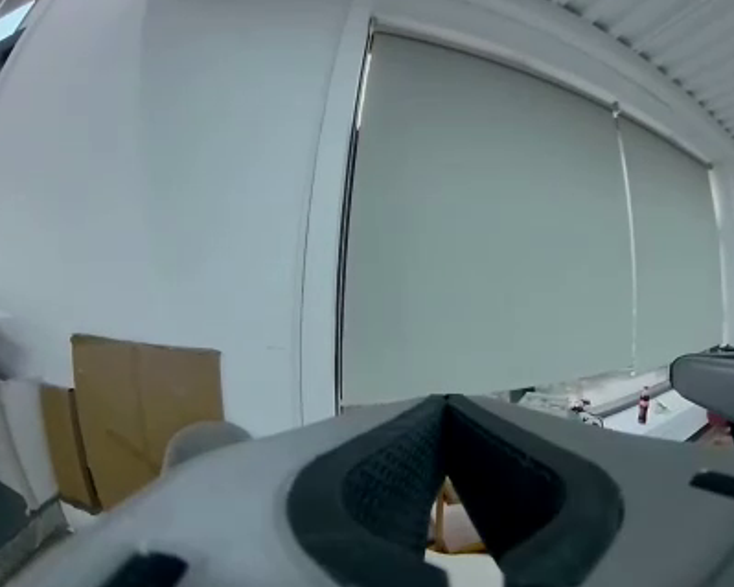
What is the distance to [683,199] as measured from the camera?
50.48 inches

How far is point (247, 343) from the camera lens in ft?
3.087

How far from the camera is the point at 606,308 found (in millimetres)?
1236

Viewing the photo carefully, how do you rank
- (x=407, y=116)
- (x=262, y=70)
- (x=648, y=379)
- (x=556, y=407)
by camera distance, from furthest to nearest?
(x=648, y=379) > (x=407, y=116) > (x=262, y=70) > (x=556, y=407)

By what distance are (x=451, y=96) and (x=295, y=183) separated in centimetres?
93.4

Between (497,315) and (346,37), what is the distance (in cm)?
144.1

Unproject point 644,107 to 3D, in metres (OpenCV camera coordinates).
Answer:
(2.015, -1.409, 1.125)

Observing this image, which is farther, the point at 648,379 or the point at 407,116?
the point at 648,379

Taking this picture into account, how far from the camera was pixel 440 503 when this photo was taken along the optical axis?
65.8 cm

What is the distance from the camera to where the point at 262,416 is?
941mm

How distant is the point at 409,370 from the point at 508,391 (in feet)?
1.703

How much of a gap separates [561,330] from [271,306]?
1.361 meters

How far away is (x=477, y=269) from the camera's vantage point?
1190 mm

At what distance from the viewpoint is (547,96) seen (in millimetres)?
1194

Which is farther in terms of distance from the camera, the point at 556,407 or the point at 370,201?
the point at 370,201

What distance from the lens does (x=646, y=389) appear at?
113.2 cm

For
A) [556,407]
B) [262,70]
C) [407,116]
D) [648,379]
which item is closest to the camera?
[556,407]

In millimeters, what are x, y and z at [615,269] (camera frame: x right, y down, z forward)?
(1478, -114, 1238)

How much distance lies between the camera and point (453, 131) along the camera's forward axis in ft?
3.847

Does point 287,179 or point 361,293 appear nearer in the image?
point 287,179

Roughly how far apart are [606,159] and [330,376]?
6.627ft

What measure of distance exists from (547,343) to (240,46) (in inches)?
78.71

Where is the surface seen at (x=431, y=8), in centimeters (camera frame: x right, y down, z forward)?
(23.5, -148.3, 99.3)
